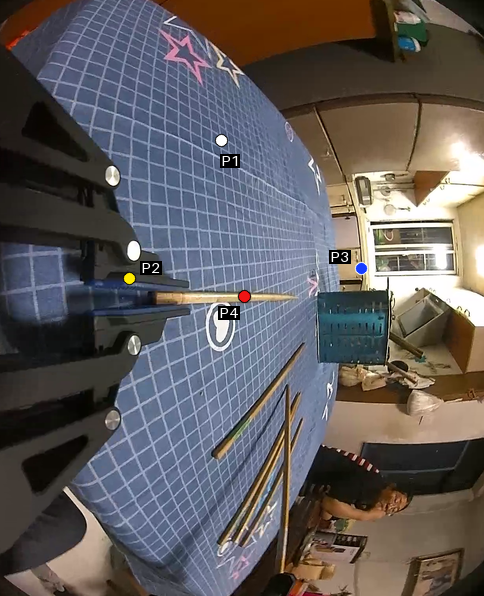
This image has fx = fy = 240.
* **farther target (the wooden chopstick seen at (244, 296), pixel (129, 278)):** wooden chopstick seen at (244, 296)
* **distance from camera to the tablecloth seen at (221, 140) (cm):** 17
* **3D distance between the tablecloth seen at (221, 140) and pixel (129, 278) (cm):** 16
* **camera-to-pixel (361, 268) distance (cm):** 266
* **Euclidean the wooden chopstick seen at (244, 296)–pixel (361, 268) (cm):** 289
